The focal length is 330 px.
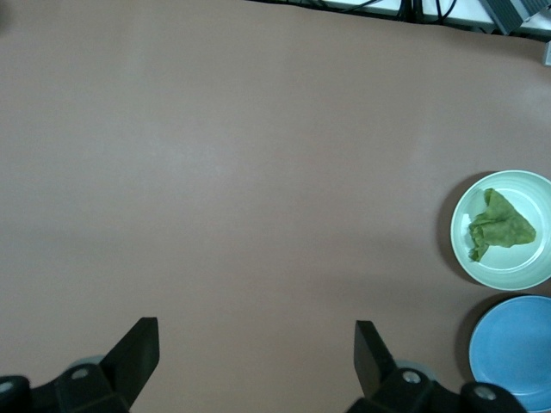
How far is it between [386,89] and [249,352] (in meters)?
0.516

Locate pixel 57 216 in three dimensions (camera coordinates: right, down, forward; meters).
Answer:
(-0.395, 0.011, 0.592)

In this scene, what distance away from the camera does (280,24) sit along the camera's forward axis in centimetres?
57.1

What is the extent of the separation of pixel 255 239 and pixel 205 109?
242mm

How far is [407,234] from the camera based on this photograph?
1.884 feet

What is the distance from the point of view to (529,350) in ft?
1.856

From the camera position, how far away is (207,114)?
579 mm

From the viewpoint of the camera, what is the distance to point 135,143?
0.584 meters

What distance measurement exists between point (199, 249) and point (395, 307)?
0.357 metres

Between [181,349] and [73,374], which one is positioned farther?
[181,349]

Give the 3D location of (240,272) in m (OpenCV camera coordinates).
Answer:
(-0.066, 0.109, 0.584)

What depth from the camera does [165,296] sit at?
23.21 inches

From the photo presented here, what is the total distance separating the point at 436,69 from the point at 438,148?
135 millimetres

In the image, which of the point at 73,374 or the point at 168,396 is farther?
the point at 168,396

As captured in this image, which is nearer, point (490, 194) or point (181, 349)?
point (490, 194)

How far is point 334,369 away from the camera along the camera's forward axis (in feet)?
1.914

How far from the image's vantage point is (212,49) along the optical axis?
0.576 m
